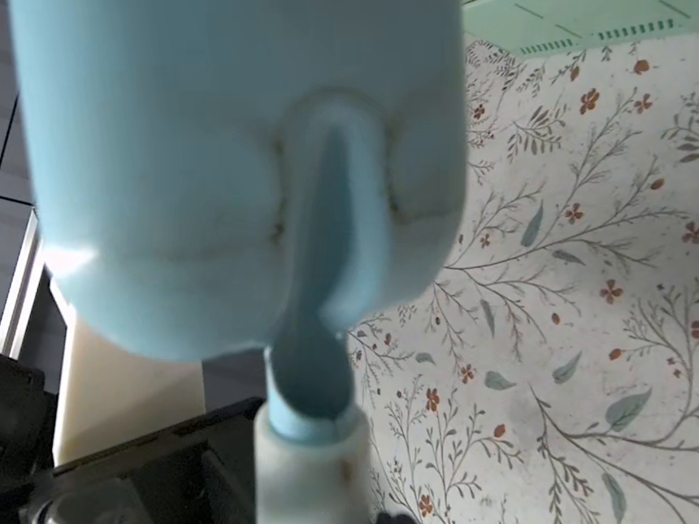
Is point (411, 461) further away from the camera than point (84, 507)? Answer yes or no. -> Yes.
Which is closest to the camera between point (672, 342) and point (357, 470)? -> Point (357, 470).
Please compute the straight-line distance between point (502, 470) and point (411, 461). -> 4.2 in.
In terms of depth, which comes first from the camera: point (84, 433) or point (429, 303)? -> Point (84, 433).
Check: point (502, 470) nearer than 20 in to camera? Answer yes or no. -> Yes.
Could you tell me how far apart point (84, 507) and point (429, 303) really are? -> 16.5 in.
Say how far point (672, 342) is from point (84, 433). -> 11.9 in.
